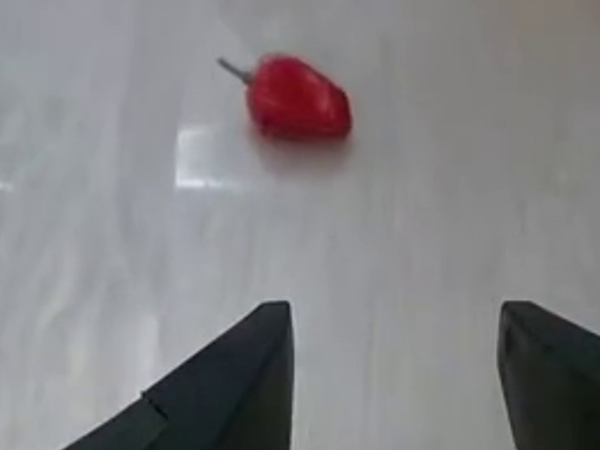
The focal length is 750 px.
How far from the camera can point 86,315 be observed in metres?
0.242

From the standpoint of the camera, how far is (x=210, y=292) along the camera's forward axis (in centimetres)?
24.6

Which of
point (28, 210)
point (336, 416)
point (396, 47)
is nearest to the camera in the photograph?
point (336, 416)

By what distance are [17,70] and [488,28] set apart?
0.605 ft

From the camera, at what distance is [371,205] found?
260 mm

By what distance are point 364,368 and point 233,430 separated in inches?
6.67

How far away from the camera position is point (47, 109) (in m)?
0.278

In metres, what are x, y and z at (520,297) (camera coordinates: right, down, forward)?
(0.074, 0.024, 0.245)

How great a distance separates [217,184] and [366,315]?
0.230 feet

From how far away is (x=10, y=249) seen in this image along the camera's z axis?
25.2 cm

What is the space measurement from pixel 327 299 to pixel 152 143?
8.6 cm

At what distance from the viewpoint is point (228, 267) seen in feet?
0.819

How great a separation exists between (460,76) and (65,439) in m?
0.189

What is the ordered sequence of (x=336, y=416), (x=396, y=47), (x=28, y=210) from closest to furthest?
1. (x=336, y=416)
2. (x=28, y=210)
3. (x=396, y=47)

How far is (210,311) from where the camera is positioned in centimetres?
24.3

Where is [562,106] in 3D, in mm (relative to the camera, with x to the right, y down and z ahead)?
(100, -45, 279)

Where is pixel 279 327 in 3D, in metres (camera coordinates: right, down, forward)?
(-0.003, 0.013, 0.097)

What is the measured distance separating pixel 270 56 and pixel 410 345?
125mm

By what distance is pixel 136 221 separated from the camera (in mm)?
257

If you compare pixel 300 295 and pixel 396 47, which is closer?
pixel 300 295

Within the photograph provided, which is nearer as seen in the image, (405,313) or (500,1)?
(405,313)

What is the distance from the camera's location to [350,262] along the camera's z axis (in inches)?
9.87
